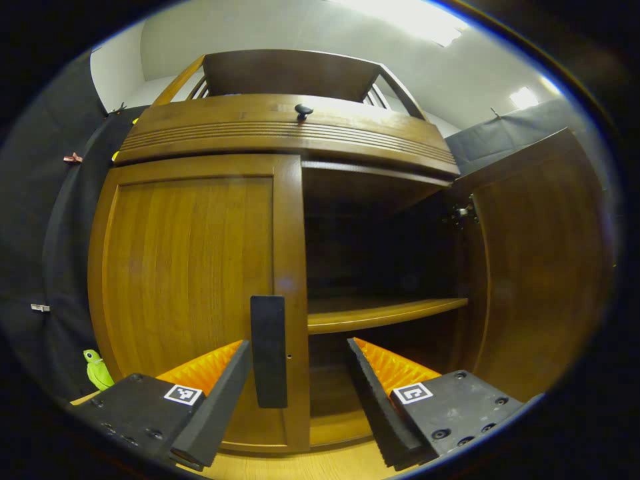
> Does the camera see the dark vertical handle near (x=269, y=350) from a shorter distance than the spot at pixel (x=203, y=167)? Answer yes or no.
yes
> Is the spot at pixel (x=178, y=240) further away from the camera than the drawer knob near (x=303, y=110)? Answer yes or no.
no
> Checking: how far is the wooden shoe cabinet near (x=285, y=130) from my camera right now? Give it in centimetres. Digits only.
24.0
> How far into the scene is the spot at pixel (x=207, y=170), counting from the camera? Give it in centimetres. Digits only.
19.9
